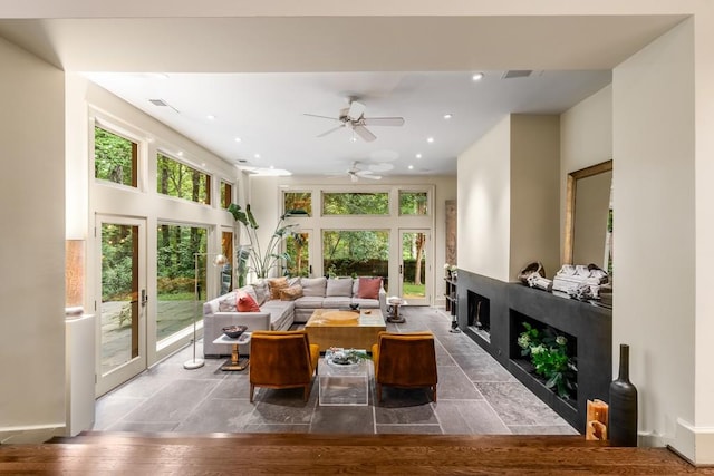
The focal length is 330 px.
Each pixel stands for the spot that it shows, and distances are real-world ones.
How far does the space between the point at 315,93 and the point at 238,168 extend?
4.75m

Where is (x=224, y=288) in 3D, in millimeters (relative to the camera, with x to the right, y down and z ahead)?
(-2864, 1087, 7059)

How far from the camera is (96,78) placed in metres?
3.53

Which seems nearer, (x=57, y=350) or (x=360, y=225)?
(x=57, y=350)

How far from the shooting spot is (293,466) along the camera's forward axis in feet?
5.76

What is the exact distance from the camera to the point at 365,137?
4.32 m

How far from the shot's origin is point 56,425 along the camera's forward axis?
7.44ft

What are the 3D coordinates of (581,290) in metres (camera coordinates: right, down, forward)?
(2.15, 0.50, 3.12)

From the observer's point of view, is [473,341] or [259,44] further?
[473,341]

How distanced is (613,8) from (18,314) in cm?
389

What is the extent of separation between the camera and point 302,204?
884cm

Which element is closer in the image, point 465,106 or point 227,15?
point 227,15

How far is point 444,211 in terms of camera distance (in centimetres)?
862

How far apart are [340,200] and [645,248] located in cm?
726

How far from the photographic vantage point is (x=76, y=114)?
3.34 metres

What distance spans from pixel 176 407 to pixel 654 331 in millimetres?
4174

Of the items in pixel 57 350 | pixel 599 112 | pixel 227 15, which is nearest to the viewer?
pixel 227 15

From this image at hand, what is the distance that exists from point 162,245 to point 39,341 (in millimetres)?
3201

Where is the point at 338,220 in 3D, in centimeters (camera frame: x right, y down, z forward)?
(-49, -48, 870)

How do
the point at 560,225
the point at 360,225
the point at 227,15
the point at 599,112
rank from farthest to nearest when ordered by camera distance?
the point at 360,225 → the point at 560,225 → the point at 599,112 → the point at 227,15

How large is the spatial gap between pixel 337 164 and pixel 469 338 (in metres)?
4.55

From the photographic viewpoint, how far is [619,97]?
85.7 inches

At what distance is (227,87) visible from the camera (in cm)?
369
